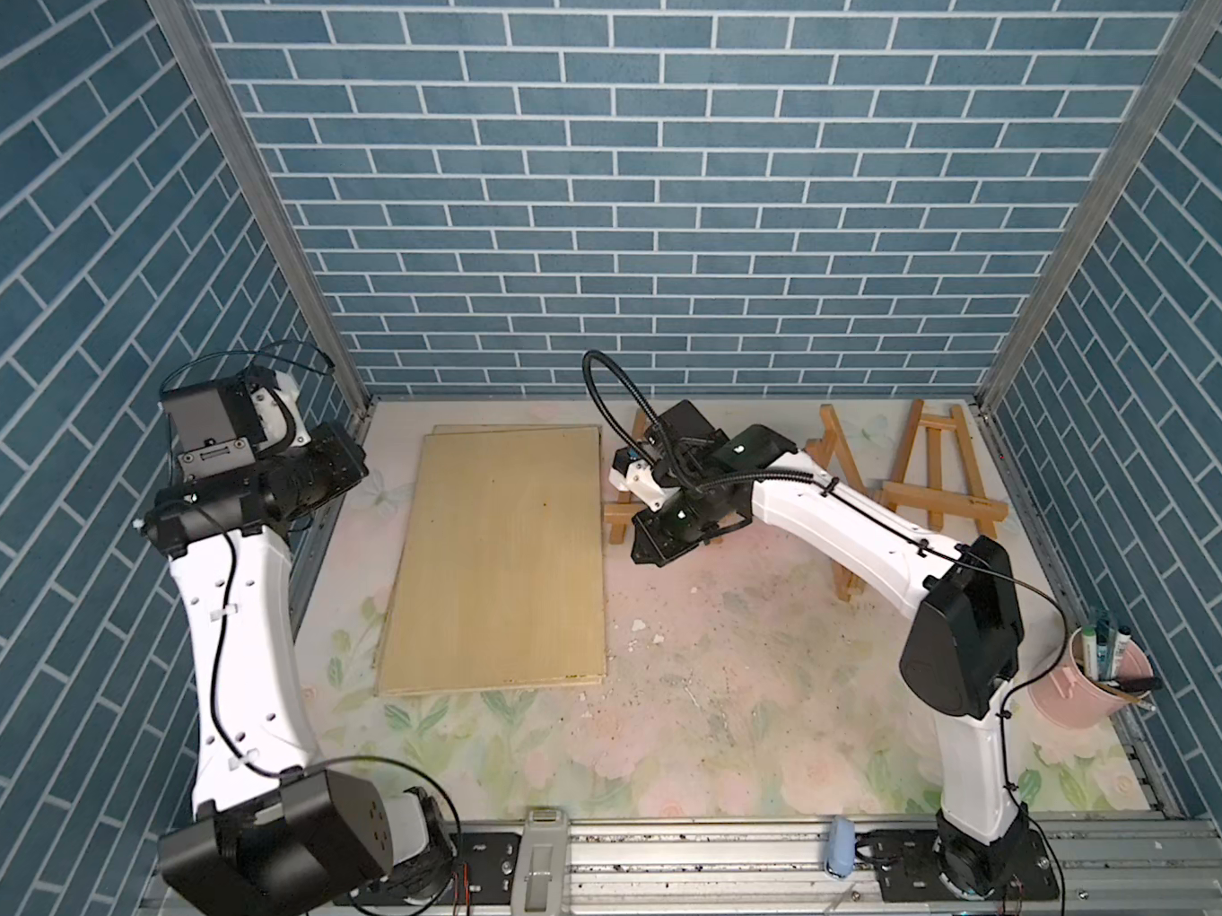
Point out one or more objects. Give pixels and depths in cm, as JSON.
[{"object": "grey rail clamp handle", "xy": [542, 847], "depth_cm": 73.9}]
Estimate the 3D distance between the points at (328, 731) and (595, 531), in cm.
44.2
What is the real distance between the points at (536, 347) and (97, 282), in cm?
62.3
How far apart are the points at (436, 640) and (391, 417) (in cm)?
48.3
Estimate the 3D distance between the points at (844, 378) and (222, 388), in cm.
100.5
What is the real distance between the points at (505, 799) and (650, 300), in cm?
76.1
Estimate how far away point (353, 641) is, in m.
0.932
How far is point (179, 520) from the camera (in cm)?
46.5
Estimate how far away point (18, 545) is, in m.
0.586
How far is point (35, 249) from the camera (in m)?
0.605
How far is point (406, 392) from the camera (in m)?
1.268
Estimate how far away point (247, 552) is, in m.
0.457
